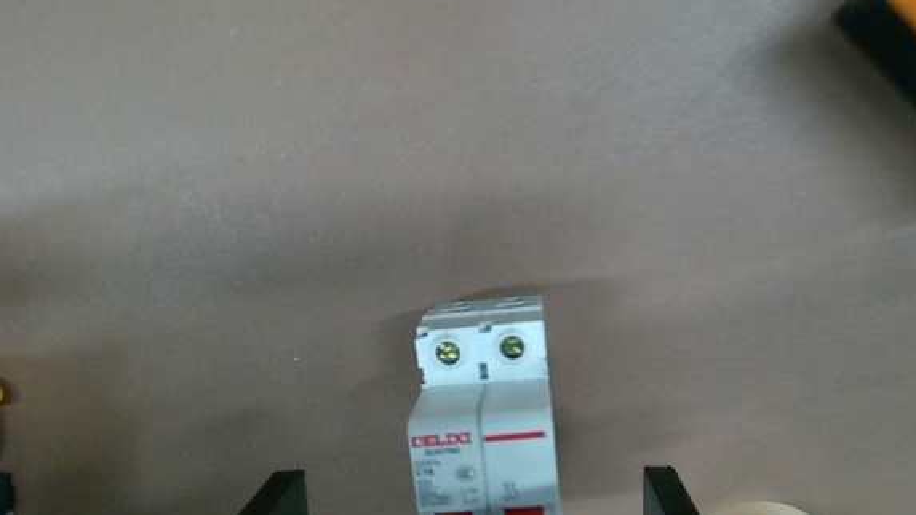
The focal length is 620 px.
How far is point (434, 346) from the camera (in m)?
0.17
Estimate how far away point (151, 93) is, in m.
0.20
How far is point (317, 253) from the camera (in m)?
0.21
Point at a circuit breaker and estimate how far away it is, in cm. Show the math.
Location: (486, 456)
Endpoints: (409, 454), (556, 440)
Apparent size = sqrt((556 - 409)^2 + (454 - 440)^2) = 148 px
Actual size ≈ 3.7 cm
Distance from the camera = focal length * actual size / apparent size = 620 * 3.7 / 148 = 15.5 cm
